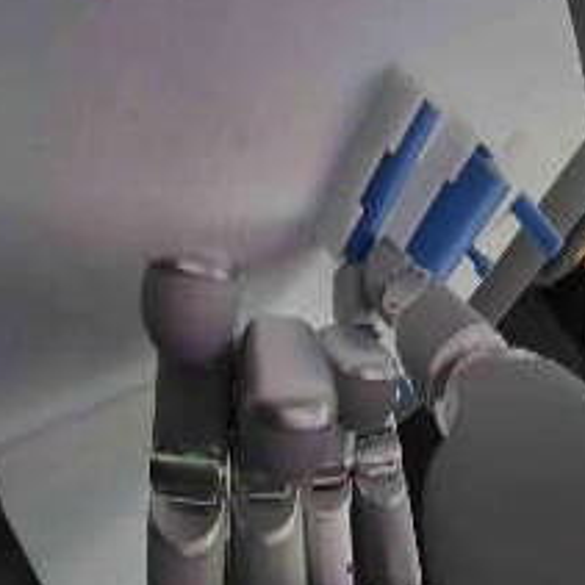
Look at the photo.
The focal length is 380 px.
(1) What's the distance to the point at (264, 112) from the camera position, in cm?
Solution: Close to 9.9 centimeters.
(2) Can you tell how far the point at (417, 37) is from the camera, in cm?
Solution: Roughly 10.7 centimeters from the viewpoint.
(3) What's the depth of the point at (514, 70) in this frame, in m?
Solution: Approximately 0.143 meters.
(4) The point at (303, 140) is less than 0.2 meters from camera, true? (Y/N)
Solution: Y
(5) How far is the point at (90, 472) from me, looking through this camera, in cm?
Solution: Approximately 13.6 centimeters.
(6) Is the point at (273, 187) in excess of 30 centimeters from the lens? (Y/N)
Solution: N
